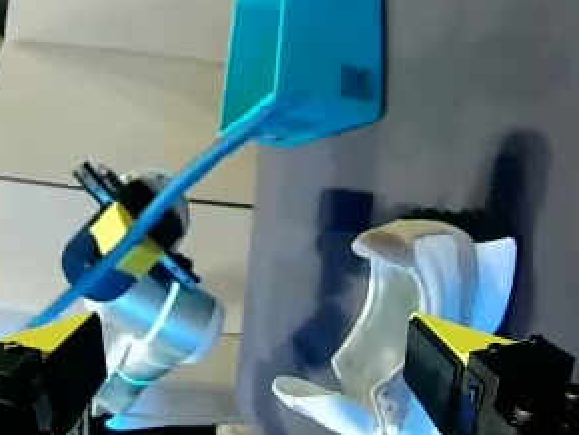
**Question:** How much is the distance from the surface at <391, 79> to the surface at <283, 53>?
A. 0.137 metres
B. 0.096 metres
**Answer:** A. 0.137 metres

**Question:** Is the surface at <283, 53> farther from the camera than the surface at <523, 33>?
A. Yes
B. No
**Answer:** A. Yes

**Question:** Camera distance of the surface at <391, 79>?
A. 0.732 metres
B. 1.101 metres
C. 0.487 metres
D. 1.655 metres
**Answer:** C. 0.487 metres

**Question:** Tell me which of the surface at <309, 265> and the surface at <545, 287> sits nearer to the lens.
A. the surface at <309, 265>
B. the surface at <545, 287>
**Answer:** B. the surface at <545, 287>

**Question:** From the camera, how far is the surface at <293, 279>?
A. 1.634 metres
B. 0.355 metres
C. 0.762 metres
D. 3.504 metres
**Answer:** C. 0.762 metres

